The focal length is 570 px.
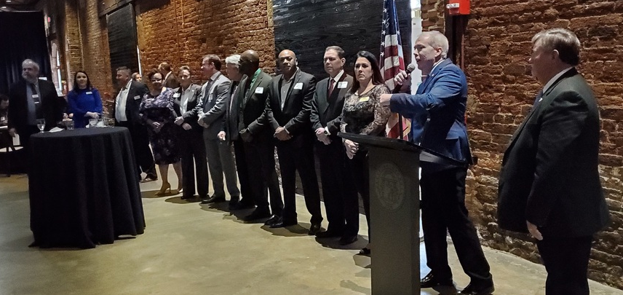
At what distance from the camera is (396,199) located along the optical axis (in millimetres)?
2659

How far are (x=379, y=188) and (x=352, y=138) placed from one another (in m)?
0.28

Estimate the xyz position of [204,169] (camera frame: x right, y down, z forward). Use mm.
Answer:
(-1195, 243, 6379)

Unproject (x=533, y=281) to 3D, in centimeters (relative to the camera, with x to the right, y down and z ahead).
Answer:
(139, 84, 357)

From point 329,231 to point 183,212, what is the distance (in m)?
1.90

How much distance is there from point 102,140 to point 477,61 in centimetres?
299

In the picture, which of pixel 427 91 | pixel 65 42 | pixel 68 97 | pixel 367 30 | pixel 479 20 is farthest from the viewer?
pixel 65 42

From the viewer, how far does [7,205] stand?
681cm

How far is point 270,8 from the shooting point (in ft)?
23.1

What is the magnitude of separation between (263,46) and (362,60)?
3.54 meters

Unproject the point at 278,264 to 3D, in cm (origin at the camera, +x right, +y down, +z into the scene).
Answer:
(-24, 85, 419)

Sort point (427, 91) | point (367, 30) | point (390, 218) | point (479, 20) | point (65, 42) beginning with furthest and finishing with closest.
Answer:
1. point (65, 42)
2. point (367, 30)
3. point (479, 20)
4. point (427, 91)
5. point (390, 218)

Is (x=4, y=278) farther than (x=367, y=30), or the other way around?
(x=367, y=30)

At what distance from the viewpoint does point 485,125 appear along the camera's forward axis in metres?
4.11

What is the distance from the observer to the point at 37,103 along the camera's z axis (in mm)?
7446

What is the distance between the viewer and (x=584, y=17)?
3390mm

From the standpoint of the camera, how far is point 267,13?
712 centimetres

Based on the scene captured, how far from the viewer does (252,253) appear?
4.49m

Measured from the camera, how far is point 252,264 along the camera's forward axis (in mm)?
4204

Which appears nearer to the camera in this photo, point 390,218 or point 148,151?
point 390,218

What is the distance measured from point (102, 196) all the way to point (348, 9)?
2.89 metres

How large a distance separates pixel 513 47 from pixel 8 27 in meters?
15.2

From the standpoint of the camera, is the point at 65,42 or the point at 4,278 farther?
the point at 65,42
